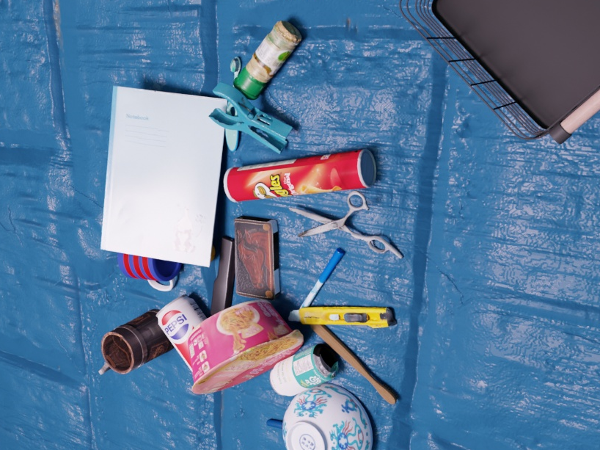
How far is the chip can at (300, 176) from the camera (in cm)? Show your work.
Edge pixels: (223, 188), (376, 166)
Actual span across the view ≈ 21.1 cm
Span in pixels = √((376 − 223)² + (188 − 166)²) = 155 px
Focal length ≈ 670 px
Depth = focal length × actual span / span in pixels = 670 × 21.1 / 155 = 91.2 cm
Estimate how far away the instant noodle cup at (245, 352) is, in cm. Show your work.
Edge pixels: (192, 387), (302, 334)
Actual span across the view ≈ 18.1 cm
Span in pixels = √((302 − 192)² + (387 − 334)²) = 122 px
Depth = focal length × actual span / span in pixels = 670 × 18.1 / 122 = 99.4 cm
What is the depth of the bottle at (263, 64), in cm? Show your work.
Edge pixels: (294, 25), (241, 93)
Actual span across the view ≈ 11.5 cm
Span in pixels = √((294 − 241)² + (93 − 25)²) = 86 px
Depth = focal length × actual span / span in pixels = 670 × 11.5 / 86 = 89.6 cm
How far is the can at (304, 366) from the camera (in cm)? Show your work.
Edge pixels: (270, 384), (338, 356)
Actual span across the view ≈ 10.9 cm
Span in pixels = √((338 − 270)² + (384 − 356)²) = 74 px
Depth = focal length × actual span / span in pixels = 670 × 10.9 / 74 = 98.7 cm
